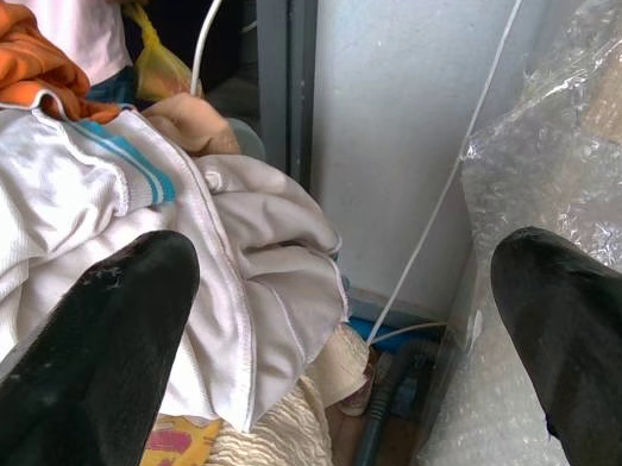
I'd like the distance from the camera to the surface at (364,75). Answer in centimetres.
Roughly 75.0cm.
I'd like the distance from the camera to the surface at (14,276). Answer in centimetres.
Roughly 19.6cm.
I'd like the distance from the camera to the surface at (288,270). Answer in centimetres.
Roughly 31.7cm.
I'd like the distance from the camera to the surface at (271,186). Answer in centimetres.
Roughly 31.6cm.
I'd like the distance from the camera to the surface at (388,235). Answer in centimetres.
Roughly 88.7cm.
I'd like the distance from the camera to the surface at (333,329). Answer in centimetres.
Roughly 33.3cm.
